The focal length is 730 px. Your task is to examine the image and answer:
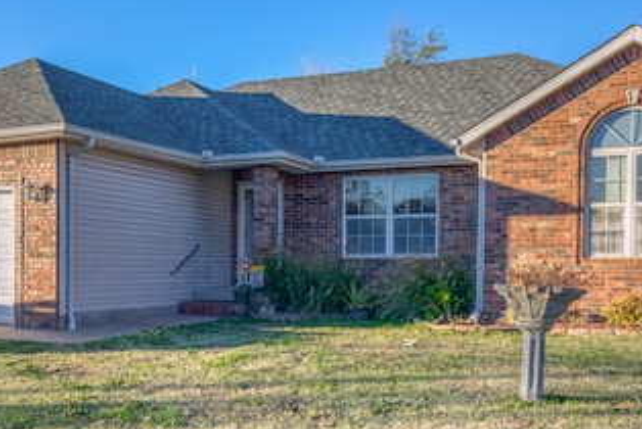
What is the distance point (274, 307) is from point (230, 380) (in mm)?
6408

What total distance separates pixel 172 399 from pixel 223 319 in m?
6.63

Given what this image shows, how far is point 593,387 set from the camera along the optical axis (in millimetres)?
6623

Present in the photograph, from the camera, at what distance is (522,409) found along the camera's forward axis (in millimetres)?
5697

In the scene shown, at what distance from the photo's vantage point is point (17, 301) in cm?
1108

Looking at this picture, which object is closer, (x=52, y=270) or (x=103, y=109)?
(x=52, y=270)

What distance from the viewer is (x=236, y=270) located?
15.2 m

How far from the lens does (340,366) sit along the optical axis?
7.53 metres

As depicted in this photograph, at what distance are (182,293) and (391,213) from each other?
4.34 metres

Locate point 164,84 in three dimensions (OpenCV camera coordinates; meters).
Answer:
(-4.22, -3.48, 19.38)

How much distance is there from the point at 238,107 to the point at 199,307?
18.8ft

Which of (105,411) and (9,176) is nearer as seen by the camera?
(105,411)

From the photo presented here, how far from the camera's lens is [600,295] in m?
11.0

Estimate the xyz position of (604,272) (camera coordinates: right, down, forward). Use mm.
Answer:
(4195, 876, 11011)

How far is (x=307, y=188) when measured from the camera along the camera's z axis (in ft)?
48.3

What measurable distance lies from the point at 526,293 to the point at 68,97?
30.0 ft

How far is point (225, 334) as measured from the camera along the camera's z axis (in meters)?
10.4

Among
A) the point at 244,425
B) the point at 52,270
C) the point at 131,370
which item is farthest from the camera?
the point at 52,270

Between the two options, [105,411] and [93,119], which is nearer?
[105,411]

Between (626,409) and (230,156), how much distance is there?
921 centimetres

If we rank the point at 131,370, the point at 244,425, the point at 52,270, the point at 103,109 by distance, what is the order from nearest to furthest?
the point at 244,425 < the point at 131,370 < the point at 52,270 < the point at 103,109

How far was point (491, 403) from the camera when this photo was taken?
233 inches

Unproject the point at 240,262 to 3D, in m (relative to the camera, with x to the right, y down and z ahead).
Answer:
(-1.69, 1.00, 14.95)
